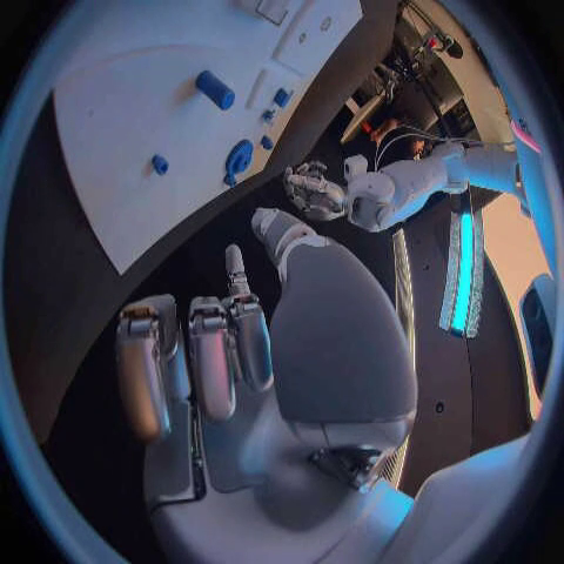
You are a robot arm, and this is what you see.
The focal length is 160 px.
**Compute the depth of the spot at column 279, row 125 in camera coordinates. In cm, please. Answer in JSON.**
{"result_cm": 27.5}

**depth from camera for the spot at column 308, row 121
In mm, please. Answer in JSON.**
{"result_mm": 372}

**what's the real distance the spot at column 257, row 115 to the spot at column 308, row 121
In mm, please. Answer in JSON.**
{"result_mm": 267}

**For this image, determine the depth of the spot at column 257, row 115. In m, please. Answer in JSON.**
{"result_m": 0.201}

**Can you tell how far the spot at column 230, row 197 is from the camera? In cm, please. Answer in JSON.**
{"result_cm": 38.0}

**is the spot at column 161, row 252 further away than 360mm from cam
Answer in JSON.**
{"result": false}

